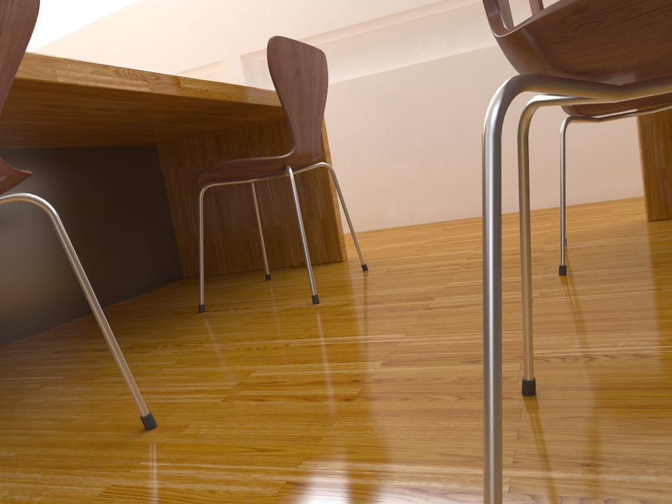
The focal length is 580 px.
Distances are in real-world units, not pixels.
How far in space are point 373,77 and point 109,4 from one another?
1831 mm

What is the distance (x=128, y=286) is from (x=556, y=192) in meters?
1.95

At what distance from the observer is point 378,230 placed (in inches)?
121

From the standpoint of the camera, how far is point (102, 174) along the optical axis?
2.08 m

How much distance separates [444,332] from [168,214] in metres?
1.61

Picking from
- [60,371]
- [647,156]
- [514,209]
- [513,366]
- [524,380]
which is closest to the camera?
[524,380]

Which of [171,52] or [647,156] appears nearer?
[647,156]

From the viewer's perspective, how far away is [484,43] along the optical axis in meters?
2.95

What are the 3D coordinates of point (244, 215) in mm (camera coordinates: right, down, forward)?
(-359, -143, 2284)

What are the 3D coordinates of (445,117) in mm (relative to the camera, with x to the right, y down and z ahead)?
(539, -665, 2869)

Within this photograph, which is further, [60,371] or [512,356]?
[60,371]

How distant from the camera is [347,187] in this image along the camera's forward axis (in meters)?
3.12

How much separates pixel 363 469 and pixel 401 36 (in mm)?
2833

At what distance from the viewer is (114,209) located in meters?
2.12

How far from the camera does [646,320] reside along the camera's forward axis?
96 centimetres

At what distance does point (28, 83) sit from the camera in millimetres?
983

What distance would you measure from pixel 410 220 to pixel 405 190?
158mm

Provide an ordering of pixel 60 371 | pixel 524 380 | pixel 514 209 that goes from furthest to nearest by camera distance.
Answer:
pixel 514 209, pixel 60 371, pixel 524 380

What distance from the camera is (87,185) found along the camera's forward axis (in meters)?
2.01

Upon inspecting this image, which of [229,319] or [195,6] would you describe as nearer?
[229,319]

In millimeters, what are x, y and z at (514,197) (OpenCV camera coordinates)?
(866, -265, 2819)

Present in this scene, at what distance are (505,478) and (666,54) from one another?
0.41 metres

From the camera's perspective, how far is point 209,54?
327 cm
